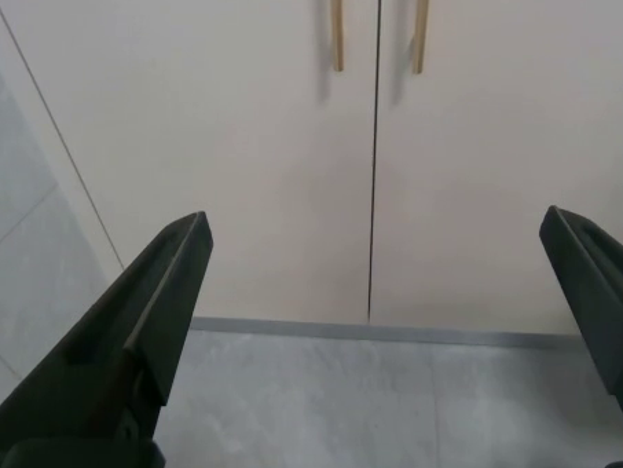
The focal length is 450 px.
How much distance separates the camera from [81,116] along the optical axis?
0.540 meters

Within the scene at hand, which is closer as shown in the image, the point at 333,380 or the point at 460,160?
the point at 460,160

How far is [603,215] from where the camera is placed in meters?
0.561

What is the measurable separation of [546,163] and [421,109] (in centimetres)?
17.1

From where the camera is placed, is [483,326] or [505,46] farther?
[483,326]

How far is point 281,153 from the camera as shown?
0.551m

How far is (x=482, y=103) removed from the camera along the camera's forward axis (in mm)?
481

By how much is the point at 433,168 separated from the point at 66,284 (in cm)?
51.9

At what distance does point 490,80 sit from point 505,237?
0.233 metres

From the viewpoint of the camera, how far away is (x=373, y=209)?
0.596 metres

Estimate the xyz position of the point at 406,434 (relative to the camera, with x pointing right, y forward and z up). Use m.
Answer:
(0.161, 0.742, -0.341)

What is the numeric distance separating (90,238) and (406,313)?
50.1 centimetres

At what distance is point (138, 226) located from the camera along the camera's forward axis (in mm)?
653

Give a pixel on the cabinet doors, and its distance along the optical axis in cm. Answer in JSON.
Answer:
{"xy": [374, 156], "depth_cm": 54.4}

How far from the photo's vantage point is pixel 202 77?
0.496 m

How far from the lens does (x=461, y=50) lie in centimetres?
44.6

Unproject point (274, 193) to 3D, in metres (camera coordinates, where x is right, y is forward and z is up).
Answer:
(-0.048, 0.593, 0.053)

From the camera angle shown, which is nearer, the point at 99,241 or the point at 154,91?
the point at 154,91
